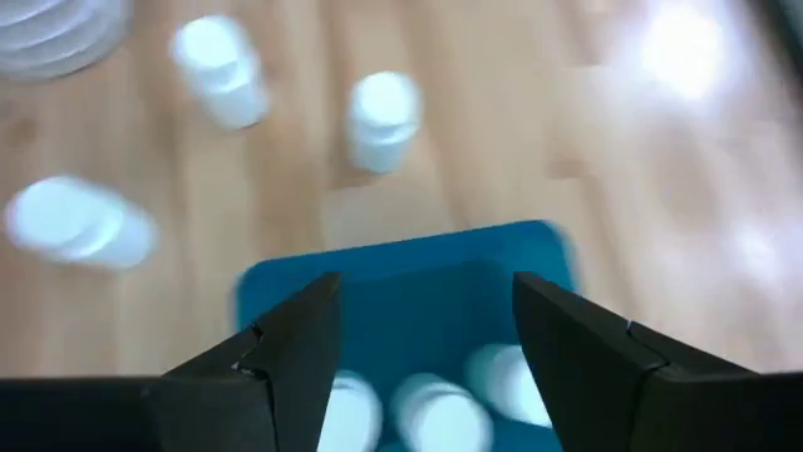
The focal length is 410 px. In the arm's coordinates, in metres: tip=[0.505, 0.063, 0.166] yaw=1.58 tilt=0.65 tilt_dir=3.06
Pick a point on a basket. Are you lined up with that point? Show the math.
Basket: at (402, 295)
Going straight down, the gripper lands at: (397, 325)
Gap right in the image ≈ 0.003 m
Gap up in the image ≈ 0.020 m
Image right, in the arm's axes = (cos(yaw), sin(yaw)) = (cos(1.58), sin(1.58)) = (-0.009, 1.000)
Image up, in the arm's axes = (-sin(yaw), cos(yaw)) = (-1.000, -0.009)
Move = gap right × image right + gap up × image up = 0.003 × (-0.009, 1.000) + 0.020 × (-1.000, -0.009) = (-0.020, 0.003) m
Target = tip + move = (0.505, 0.063) + (-0.020, 0.003) = (0.485, 0.066) m
Distance to move = √((-0.020)² + 0.003²) = 0.02022 m
Lined up (within 0.02 m)? 0.02022 ≥ 0.02, so no
